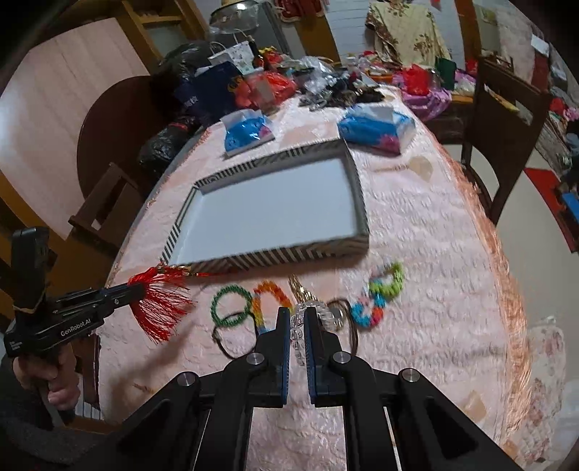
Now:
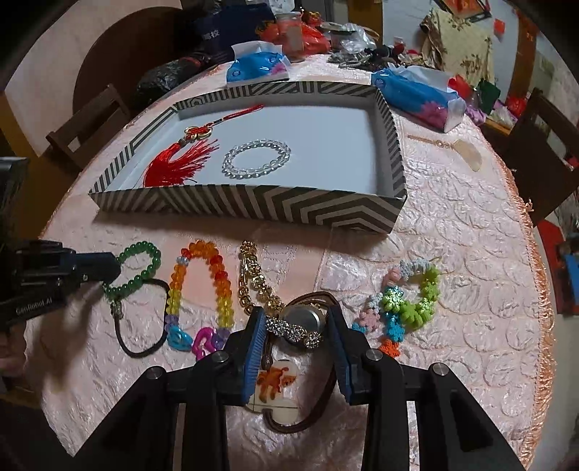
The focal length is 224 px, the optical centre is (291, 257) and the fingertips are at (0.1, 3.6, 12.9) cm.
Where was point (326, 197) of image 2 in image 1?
[326, 243]
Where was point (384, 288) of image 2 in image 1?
[370, 282]
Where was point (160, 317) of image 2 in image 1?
[252, 331]
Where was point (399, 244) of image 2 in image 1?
[376, 253]
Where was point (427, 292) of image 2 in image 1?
[396, 277]
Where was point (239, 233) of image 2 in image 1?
[284, 272]
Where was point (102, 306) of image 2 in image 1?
[202, 338]
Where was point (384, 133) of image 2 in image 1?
[354, 179]
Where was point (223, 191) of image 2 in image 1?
[265, 253]
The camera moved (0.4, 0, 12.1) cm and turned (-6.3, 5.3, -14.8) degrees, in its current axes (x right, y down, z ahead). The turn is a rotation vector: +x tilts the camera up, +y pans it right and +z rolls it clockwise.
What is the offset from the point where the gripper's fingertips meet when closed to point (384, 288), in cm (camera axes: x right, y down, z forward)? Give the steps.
In image 1: (370, 282)
Lens distortion: small
Corrected for the turn = (370, 282) rotated by (6.3, -5.3, 14.8) degrees = (341, 273)
Disparity in x = 341 - 384 = -43 px
Pixels from centre = 341 - 291 = 50 px
Depth = (focal length * move right - pixels from centre * move ahead) / disparity = (224 * 0.4 - 50 * 12.1) / (-43) = (89.6 - 605) / (-43) = -515.4 / (-43) = 12.0 cm
Right of the camera: about 5.3 cm
Down from the camera: about 1.8 cm
Offset = (right, down, depth) - fingertips = (5.3, 1.8, 12.0) - (0.1, 3.6, 12.9) = (5.2, -1.8, -0.9) cm
Is that point where the fingertips would close? no
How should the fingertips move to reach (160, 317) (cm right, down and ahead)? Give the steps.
In image 1: (252, 331)
Lens distortion: too large to triangulate
Depth: about 13.5 cm
Right of the camera: about -9.3 cm
Down from the camera: about 4.3 cm
Offset = (right, down, depth) - fingertips = (-9.3, 4.3, 13.5) - (0.1, 3.6, 12.9) = (-9.4, 0.7, 0.6) cm
Is that point where the fingertips would close? no
